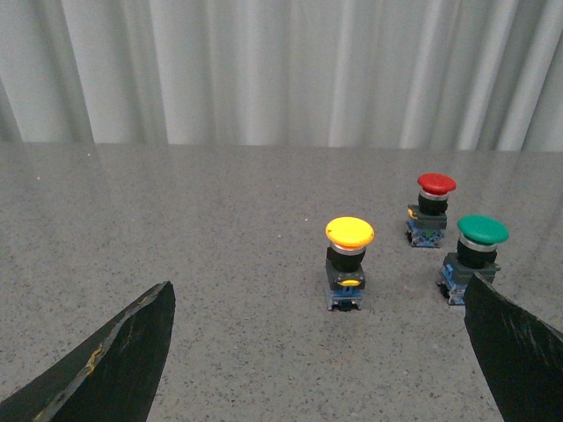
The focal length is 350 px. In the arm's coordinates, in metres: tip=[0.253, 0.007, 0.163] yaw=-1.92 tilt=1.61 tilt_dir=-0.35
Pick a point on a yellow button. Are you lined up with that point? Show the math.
Yellow button: pixel (348, 232)
Where the gripper would land if it went straight down: below the picture
Gap right in the picture ≈ 0.046 m
Gap up in the picture ≈ 0.162 m
Picture right, in the arm's axes = (cos(yaw), sin(yaw)) = (cos(-1.92), sin(-1.92)) = (-0.342, -0.940)
Picture up, in the arm's axes = (-sin(yaw), cos(yaw)) = (0.940, -0.342)
Move = gap right · picture right + gap up · picture up = 0.046 · (-0.342, -0.940) + 0.162 · (0.940, -0.342) = (0.137, -0.099) m
Goal = tip + move = (0.253, 0.007) + (0.137, -0.099) = (0.390, -0.092) m
Distance to move = √(0.137² + (-0.099)²) = 0.169 m
Lined up (within 0.02 m)? 0.169 ≥ 0.02, so no
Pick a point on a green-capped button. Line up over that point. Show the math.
Green-capped button: pixel (481, 229)
Where the gripper would land if it went straight down: below the picture
Gap right in the picture ≈ 0.159 m
Gap up in the picture ≈ 0.169 m
Picture right, in the arm's axes = (cos(yaw), sin(yaw)) = (cos(-1.92), sin(-1.92)) = (-0.342, -0.940)
Picture up, in the arm's axes = (-sin(yaw), cos(yaw)) = (0.940, -0.342)
Move = gap right · picture right + gap up · picture up = 0.159 · (-0.342, -0.940) + 0.169 · (0.940, -0.342) = (0.104, -0.207) m
Goal = tip + move = (0.253, 0.007) + (0.104, -0.207) = (0.357, -0.200) m
Distance to move = √(0.104² + (-0.207)²) = 0.232 m
Lined up already (within 0.02 m)? 0.232 ≥ 0.02, so no
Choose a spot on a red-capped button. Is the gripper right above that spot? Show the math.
Red-capped button: pixel (436, 184)
Where the gripper would land if it went straight down: below the picture
Gap right in the picture ≈ 0.152 m
Gap up in the picture ≈ 0.250 m
Picture right, in the arm's axes = (cos(yaw), sin(yaw)) = (cos(-1.92), sin(-1.92)) = (-0.342, -0.940)
Picture up, in the arm's axes = (-sin(yaw), cos(yaw)) = (0.940, -0.342)
Move = gap right · picture right + gap up · picture up = 0.152 · (-0.342, -0.940) + 0.250 · (0.940, -0.342) = (0.183, -0.228) m
Goal = tip + move = (0.253, 0.007) + (0.183, -0.228) = (0.436, -0.221) m
Distance to move = √(0.183² + (-0.228)²) = 0.292 m
Lined up (within 0.02 m)? 0.292 ≥ 0.02, so no
